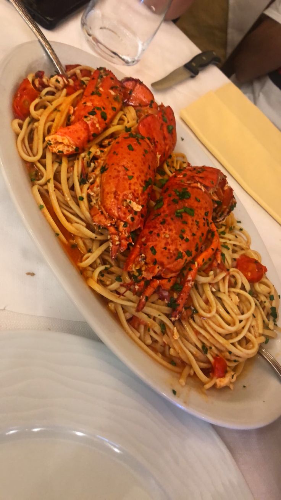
Need the closer of the cherry tomato half at pixel x=24, y=99 and the knife to the camera.
Answer:
Of the cherry tomato half at pixel x=24, y=99 and the knife, the camera is closer to the cherry tomato half.
Checking: how far is pixel x=101, y=85 from my camera right now, in mm?
Answer:
The range from the camera to pixel x=101, y=85 is 415 mm.
What's the distance from my viewpoint to the knife handle at pixel x=202, y=61, in mm?
Answer:
From the lens, the knife handle at pixel x=202, y=61 is about 566 mm away.
What's the z-distance of pixel x=210, y=357 from the camera, in mm?
Answer:
In this image, the depth of pixel x=210, y=357 is roughly 384 mm.
Taking depth into account, what's the distance between the knife handle at pixel x=202, y=61 and the knife at pixel x=188, y=70, in mm?
Answer:
In the real scene, the knife handle at pixel x=202, y=61 and the knife at pixel x=188, y=70 are separated by 32 mm, point to point.
